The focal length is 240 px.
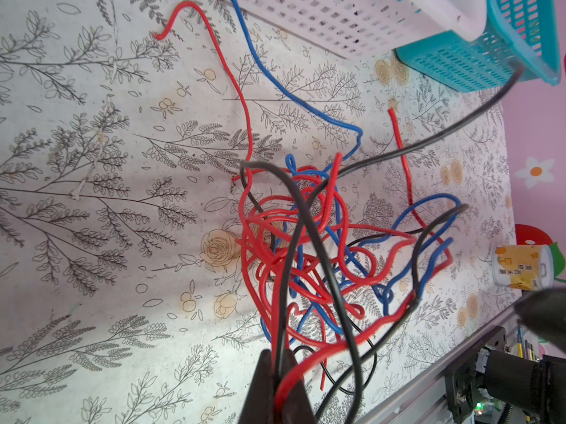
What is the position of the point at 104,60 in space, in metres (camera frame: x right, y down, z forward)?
(-0.109, -0.086, 0.151)

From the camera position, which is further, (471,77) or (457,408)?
(471,77)

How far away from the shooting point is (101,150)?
0.476 feet

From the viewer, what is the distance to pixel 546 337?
0.098 m

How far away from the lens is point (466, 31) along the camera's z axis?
0.186 metres

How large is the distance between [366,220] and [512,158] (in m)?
0.537

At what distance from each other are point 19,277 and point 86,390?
6.8 centimetres

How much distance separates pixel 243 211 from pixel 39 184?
0.115 metres

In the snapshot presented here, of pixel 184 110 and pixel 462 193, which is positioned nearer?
pixel 184 110

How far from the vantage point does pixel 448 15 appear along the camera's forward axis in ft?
0.550

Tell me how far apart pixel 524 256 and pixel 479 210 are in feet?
0.307

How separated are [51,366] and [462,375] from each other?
0.452m

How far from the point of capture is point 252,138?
0.202m

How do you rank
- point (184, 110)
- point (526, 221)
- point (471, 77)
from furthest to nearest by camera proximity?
point (526, 221) > point (471, 77) > point (184, 110)

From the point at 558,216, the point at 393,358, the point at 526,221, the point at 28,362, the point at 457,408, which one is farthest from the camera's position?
the point at 526,221

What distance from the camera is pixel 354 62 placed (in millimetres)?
281

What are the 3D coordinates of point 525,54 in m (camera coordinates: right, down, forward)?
(0.252, -0.152, 0.267)

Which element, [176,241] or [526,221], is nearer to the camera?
[176,241]

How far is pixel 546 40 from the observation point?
0.364 m

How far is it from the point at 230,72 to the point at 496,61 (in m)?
0.323

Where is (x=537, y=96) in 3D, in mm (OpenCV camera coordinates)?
(536, -227, 539)

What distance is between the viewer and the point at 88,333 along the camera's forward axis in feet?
0.436

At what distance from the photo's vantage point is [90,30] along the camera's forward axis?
14.8 cm
